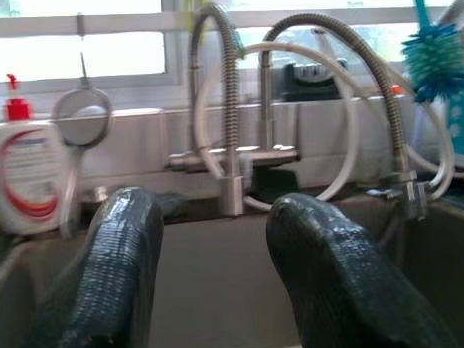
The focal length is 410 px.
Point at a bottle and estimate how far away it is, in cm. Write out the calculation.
Pixel: (27, 153)
Edge pixels: (27, 102), (27, 234)
Size in the image = 234 − 102 = 132 px
Real size ≈ 15.3 cm
Distance = focal length × real size ÷ size in the image = 410 × 15.3 ÷ 132 = 47.5 cm
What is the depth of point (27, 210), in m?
0.467
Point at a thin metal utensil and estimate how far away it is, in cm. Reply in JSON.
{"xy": [89, 98], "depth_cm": 51.2}
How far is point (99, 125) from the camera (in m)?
0.506
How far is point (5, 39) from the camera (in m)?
0.519
